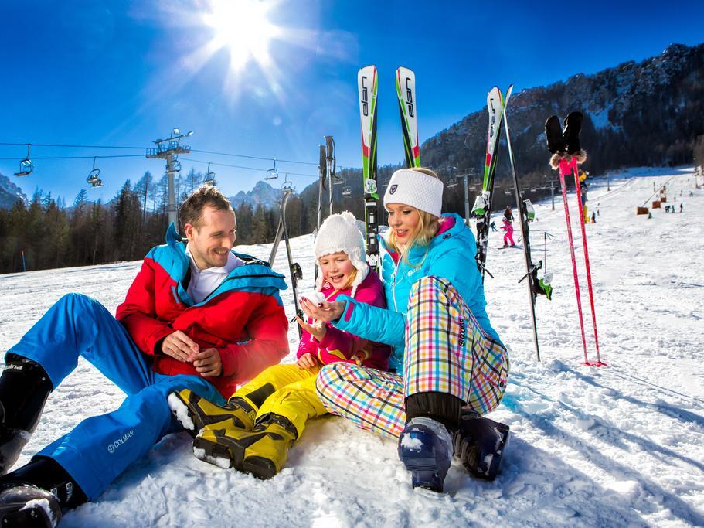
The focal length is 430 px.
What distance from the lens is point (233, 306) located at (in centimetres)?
200

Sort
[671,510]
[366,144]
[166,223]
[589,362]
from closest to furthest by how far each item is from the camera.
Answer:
[671,510]
[589,362]
[366,144]
[166,223]

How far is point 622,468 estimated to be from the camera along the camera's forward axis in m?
1.64

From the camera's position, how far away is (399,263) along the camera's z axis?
87.0 inches

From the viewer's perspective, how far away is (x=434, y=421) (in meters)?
1.36

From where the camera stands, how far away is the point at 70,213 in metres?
63.2

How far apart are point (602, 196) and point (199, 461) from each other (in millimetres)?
51948

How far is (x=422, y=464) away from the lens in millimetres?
1315

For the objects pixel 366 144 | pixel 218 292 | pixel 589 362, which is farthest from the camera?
pixel 366 144

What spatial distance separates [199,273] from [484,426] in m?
1.50

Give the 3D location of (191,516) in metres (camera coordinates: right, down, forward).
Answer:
(-0.46, 0.72, 1.22)

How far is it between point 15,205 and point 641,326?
50.8 meters

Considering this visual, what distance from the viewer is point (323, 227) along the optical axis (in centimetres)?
249

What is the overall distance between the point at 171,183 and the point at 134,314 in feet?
72.5

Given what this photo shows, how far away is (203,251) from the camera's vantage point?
7.07 ft

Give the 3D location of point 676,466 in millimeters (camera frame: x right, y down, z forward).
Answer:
(1226, 766, 1687)

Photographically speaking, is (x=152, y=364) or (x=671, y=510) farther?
(x=152, y=364)

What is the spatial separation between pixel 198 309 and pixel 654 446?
81.5 inches

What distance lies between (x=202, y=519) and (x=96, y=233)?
174 feet

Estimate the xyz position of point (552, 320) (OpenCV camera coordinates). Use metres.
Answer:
(2.31, 0.65, 5.07)

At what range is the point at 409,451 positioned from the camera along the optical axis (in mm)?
1296

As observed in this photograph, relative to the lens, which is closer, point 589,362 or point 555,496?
point 555,496

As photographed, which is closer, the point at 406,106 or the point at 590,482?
the point at 590,482
